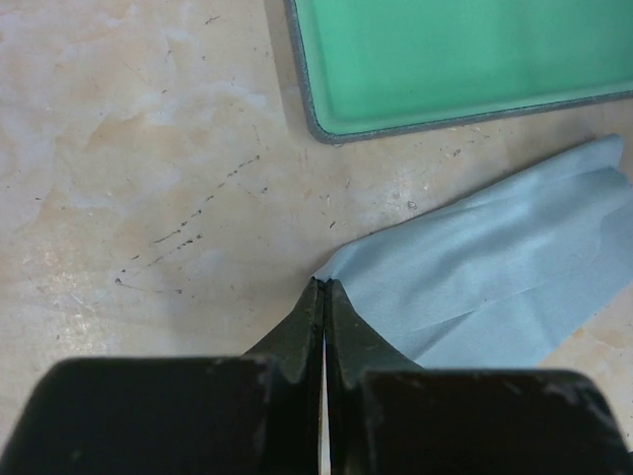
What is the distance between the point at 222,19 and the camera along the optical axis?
0.142 metres

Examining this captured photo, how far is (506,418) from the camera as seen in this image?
3.1 centimetres

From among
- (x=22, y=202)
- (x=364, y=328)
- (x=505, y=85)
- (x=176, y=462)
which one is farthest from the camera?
(x=505, y=85)

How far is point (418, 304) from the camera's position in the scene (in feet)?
0.516

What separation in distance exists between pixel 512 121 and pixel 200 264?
0.138 metres

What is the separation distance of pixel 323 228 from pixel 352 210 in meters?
0.014

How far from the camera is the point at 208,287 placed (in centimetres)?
14.7

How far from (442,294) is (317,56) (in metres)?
0.104

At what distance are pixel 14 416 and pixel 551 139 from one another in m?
0.232

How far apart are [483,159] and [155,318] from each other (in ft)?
0.465

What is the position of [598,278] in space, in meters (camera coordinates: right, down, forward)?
(0.125, 0.018, 0.171)

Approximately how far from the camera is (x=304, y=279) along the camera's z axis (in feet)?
0.499

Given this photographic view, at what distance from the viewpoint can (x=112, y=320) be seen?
14.2 centimetres

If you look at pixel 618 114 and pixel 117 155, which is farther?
pixel 618 114

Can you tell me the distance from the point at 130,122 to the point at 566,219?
0.572 ft

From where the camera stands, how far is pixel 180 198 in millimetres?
143

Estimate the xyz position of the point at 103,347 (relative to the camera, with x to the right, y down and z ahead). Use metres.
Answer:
(-0.076, 0.039, 0.142)

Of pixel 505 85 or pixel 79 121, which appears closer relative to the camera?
pixel 79 121

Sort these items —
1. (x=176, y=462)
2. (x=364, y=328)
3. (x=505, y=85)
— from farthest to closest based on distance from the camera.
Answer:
(x=505, y=85)
(x=364, y=328)
(x=176, y=462)

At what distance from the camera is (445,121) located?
14.2cm

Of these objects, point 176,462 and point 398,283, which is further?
point 398,283

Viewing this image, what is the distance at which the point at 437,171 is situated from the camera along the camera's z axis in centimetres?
15.8

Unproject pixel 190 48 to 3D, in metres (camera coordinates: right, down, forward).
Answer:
(-0.045, -0.067, 0.141)
